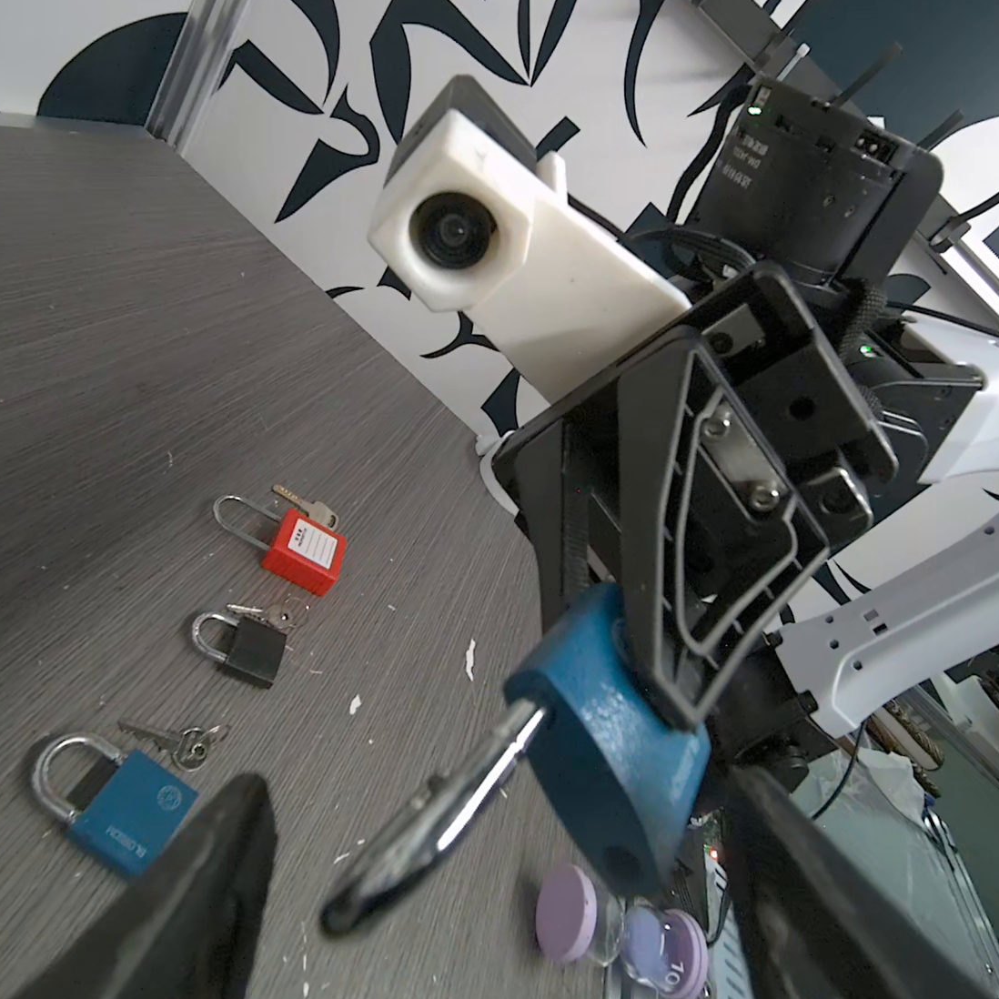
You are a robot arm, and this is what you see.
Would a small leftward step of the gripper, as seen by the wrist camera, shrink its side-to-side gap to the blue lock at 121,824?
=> Yes
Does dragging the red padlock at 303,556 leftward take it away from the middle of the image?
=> Yes
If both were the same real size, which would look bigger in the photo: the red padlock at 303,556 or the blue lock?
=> The blue lock
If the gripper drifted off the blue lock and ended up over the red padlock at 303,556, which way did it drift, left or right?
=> Right
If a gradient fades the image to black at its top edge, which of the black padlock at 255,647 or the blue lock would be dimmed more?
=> The black padlock
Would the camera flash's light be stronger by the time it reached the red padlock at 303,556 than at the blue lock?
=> No
